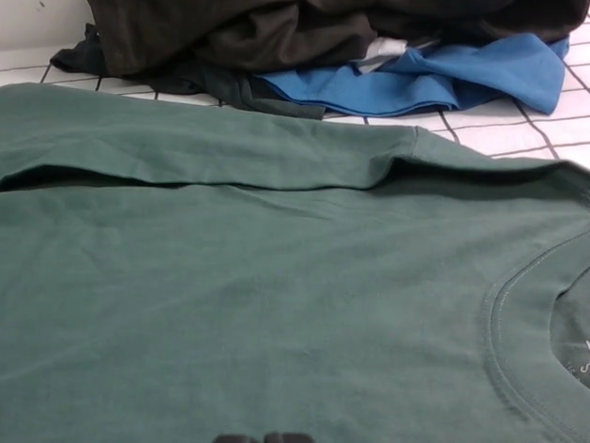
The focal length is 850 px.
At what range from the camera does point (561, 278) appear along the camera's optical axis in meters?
0.393

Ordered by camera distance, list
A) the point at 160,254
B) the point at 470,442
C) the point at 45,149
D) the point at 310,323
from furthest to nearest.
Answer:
the point at 45,149, the point at 160,254, the point at 310,323, the point at 470,442

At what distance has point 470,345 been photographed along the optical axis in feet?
1.181

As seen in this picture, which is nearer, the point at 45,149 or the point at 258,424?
the point at 258,424

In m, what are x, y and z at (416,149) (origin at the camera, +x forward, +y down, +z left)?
(0.476, -0.039, -0.066)

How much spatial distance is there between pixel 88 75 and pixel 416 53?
260 mm

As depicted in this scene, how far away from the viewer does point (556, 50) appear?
59.6 cm

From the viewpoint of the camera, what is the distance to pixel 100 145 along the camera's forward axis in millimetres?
516

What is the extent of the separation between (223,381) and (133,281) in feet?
0.305

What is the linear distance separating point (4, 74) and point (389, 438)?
492 mm

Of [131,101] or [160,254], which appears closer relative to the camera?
[160,254]

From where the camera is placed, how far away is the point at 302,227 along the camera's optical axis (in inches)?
17.90

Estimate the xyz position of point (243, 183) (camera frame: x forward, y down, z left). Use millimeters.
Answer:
(497, -22, 30)

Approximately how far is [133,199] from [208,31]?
0.548 ft

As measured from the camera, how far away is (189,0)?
0.600 meters

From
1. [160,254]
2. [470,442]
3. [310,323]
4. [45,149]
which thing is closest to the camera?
[470,442]

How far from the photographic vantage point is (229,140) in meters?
0.528

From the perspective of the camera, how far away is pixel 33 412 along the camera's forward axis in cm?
34.0

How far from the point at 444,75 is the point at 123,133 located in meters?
0.209

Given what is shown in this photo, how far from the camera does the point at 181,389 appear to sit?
34.8 cm

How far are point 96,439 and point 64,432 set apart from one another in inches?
0.59

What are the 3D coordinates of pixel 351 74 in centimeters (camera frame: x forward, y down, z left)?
(58.7, -9.9, -3.8)

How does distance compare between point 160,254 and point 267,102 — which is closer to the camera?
point 160,254
